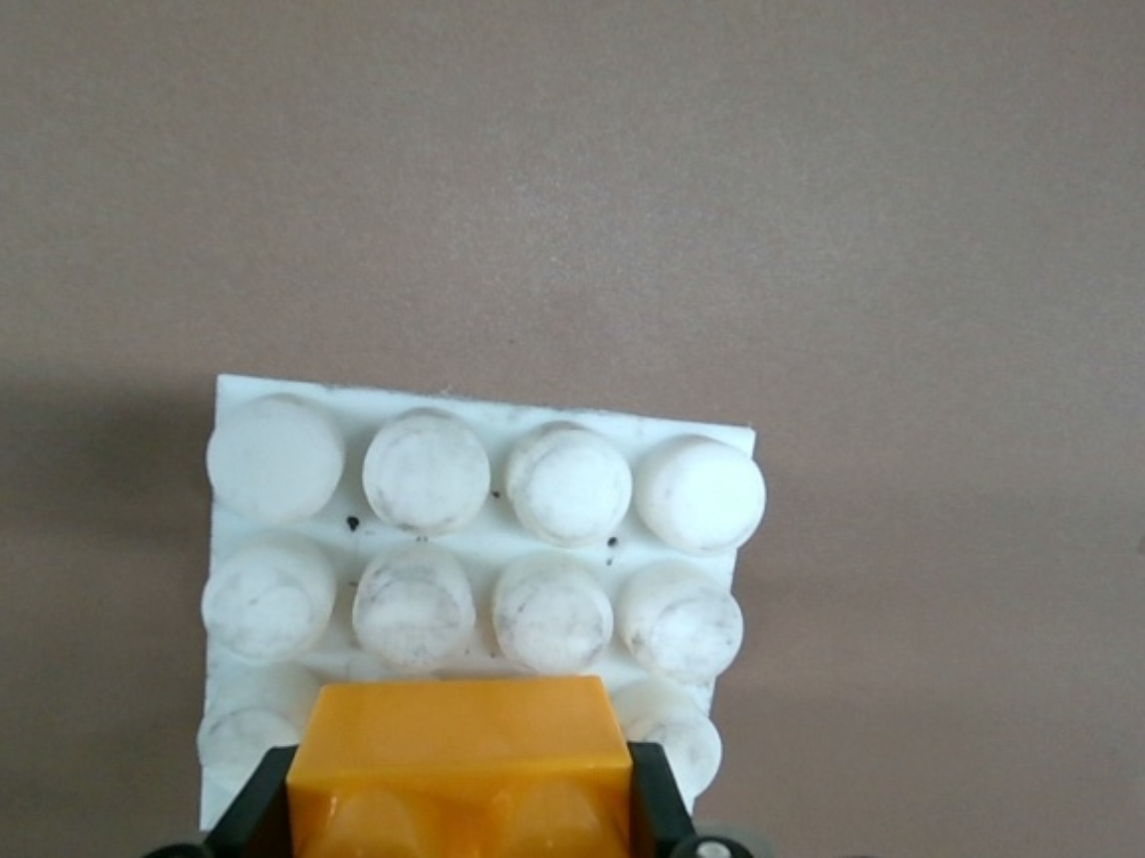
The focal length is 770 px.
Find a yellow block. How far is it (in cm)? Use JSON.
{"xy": [466, 797], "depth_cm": 13.3}
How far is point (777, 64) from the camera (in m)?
0.180
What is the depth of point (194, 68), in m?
0.163
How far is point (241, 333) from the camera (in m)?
0.175
